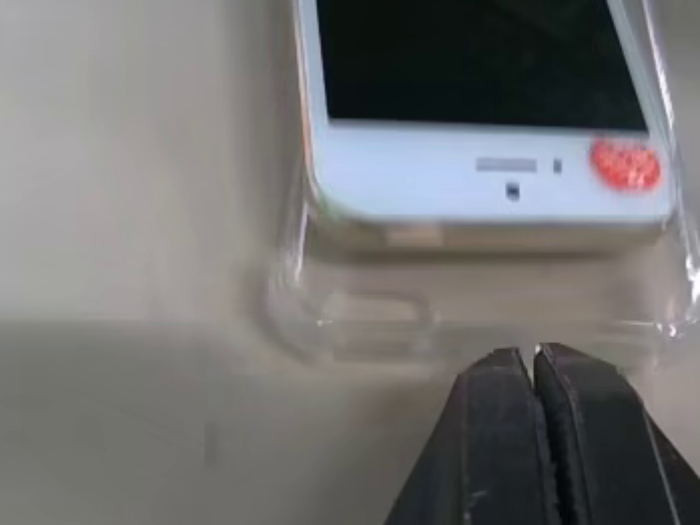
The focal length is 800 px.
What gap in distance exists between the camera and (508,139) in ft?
0.373

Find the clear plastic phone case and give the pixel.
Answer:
[362,311]

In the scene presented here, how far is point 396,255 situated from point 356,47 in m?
0.031

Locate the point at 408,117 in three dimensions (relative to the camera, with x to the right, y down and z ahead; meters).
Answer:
(0.008, -0.020, 0.113)

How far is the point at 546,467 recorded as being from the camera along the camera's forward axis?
0.067 metres

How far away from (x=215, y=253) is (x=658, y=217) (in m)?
0.062

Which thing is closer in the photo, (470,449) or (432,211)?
(470,449)

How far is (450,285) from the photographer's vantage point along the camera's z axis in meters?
0.111

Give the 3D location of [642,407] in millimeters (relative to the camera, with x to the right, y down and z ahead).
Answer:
(28, 14, 71)

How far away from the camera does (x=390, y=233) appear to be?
0.107 m

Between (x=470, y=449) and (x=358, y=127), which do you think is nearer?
(x=470, y=449)

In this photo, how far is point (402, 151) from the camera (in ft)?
0.363

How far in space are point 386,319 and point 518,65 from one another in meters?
0.045

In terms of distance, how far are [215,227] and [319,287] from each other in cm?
1.7

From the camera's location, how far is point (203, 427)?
3.90 inches

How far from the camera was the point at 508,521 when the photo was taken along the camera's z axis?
0.062m

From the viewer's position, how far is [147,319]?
10.6cm

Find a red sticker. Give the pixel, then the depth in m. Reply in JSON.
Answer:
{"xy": [626, 167], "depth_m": 0.114}
